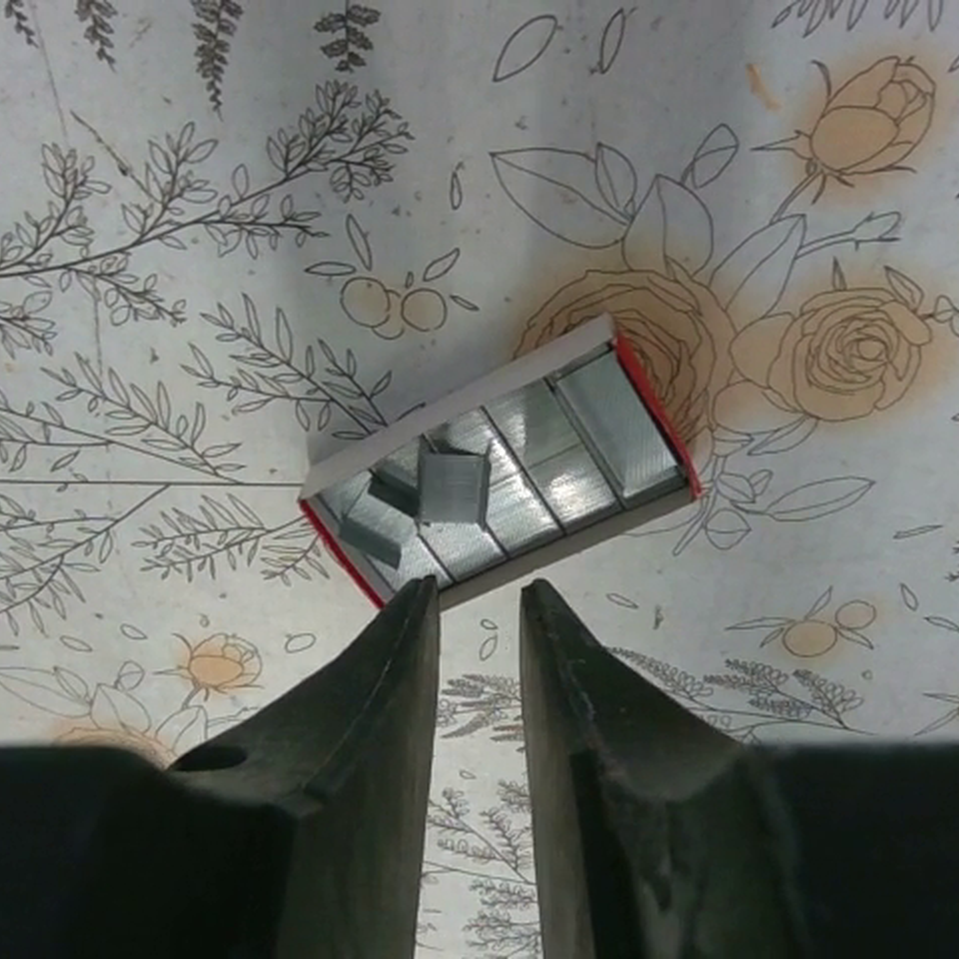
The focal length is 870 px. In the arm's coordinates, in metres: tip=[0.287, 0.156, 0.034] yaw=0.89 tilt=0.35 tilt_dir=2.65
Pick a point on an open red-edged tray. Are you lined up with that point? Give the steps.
Open red-edged tray: pixel (496, 482)
Where the gripper would land: (488, 512)
Error right in the picture ≈ 0.002 m
Error up in the picture ≈ 0.005 m
Picture right, in the arm's axes = (cos(yaw), sin(yaw)) = (cos(0.89), sin(0.89)) = (0.629, 0.777)
Picture up, in the arm's axes = (-sin(yaw), cos(yaw)) = (-0.777, 0.629)
Move = error right * picture right + error up * picture up = 0.002 * (0.629, 0.777) + 0.005 * (-0.777, 0.629) = (-0.003, 0.005) m
Target = tip + move = (0.287, 0.156) + (-0.003, 0.005) = (0.284, 0.161) m
Distance to move = sqrt((-0.003)^2 + 0.005^2) = 0.006 m
Lined up (within 0.02 m)? 0.006 < 0.02, so yes
